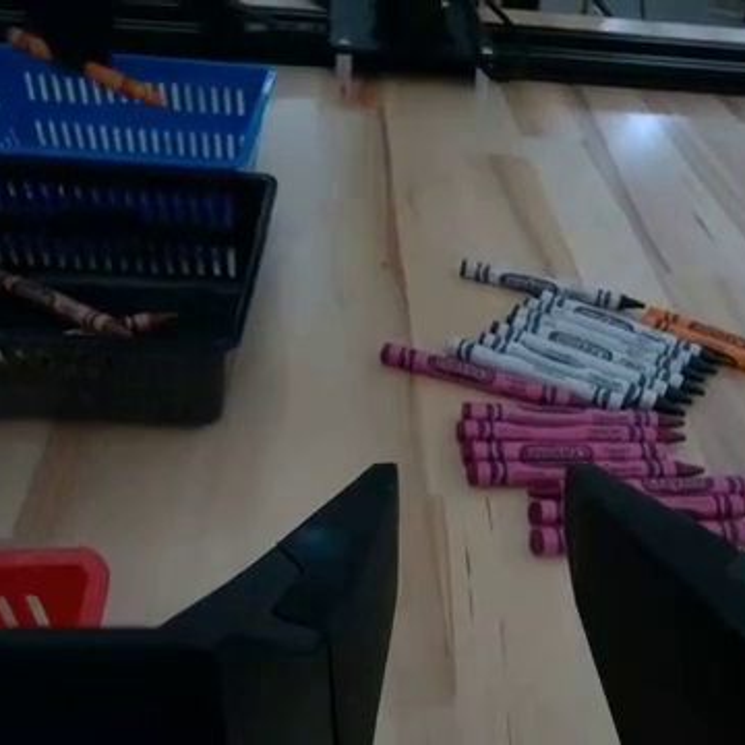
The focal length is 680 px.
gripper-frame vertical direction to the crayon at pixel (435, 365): down
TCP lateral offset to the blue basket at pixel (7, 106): 22.8 centimetres left
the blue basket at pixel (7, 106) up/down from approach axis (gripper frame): 6.5 centimetres up
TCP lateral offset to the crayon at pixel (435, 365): 0.3 centimetres left
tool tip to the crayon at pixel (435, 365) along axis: 17.0 centimetres
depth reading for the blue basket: 35.3 centimetres
